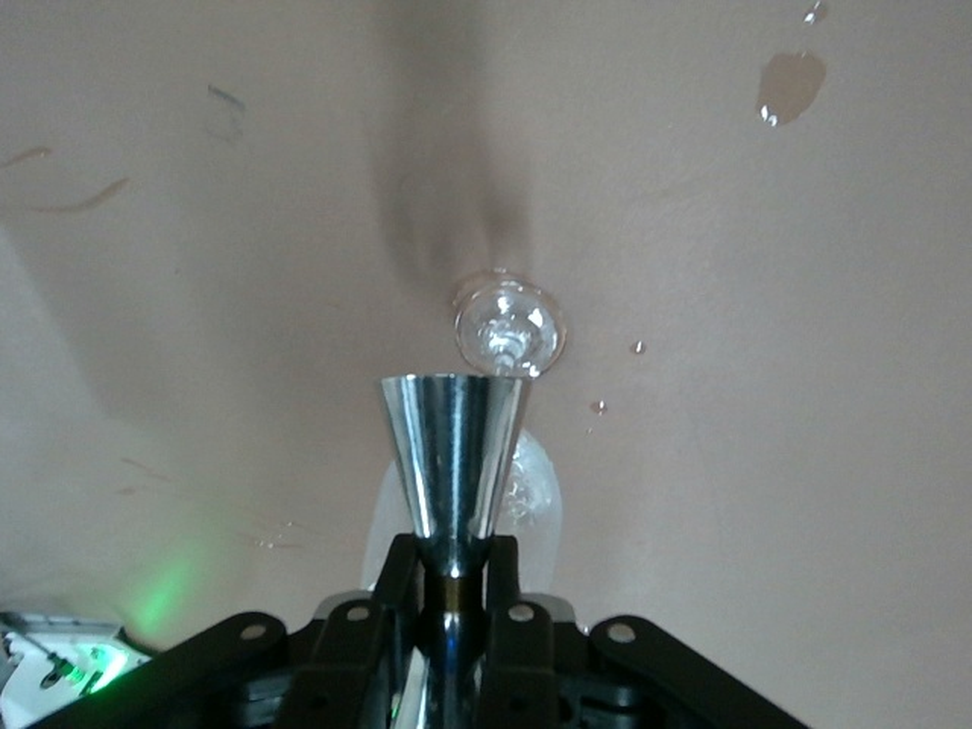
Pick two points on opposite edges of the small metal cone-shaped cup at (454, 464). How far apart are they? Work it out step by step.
True size ≈ 4.9 cm
Opposite edges: (454, 374), (454, 576)
Apparent size = 576 - 374 = 202 px
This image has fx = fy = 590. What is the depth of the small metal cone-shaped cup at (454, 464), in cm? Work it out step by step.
Depth = focal length · true size / apparent size = 590 · 4.9 / 202 = 14.3 cm
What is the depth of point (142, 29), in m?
0.286
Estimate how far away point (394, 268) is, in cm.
34.5
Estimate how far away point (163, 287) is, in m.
0.377
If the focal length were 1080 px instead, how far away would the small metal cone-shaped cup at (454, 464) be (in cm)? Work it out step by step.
Depth = focal length · true size / apparent size = 1080 · 4.9 / 202 = 26.2 cm
